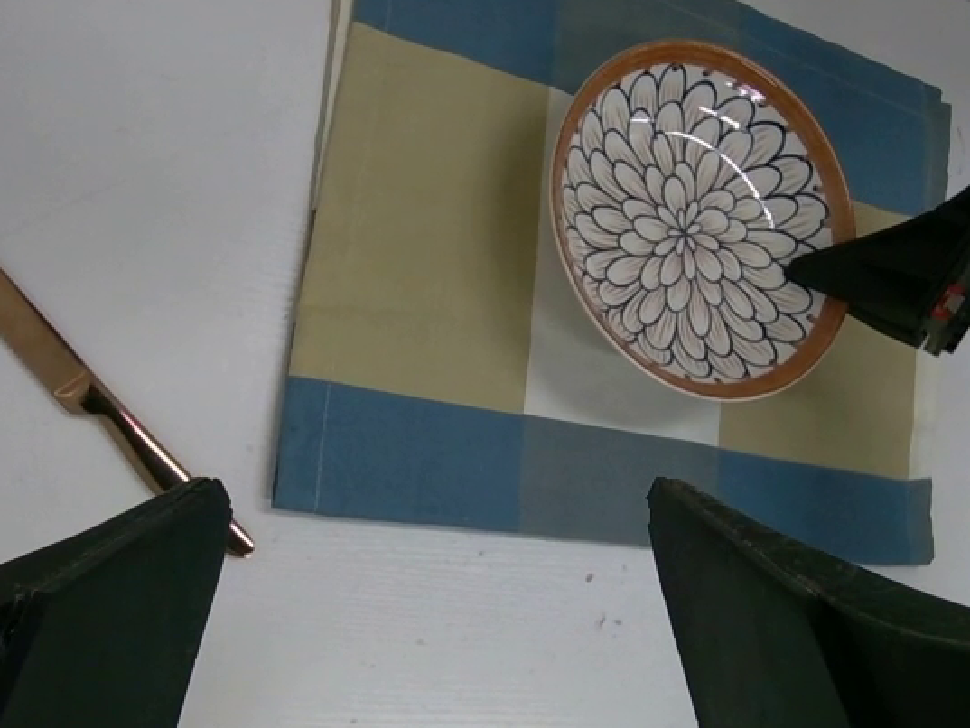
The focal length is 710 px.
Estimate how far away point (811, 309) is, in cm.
42.8
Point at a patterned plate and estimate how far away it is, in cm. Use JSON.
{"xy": [698, 176], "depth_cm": 42.9}
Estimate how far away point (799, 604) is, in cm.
8.5
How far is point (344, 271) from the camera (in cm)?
36.4
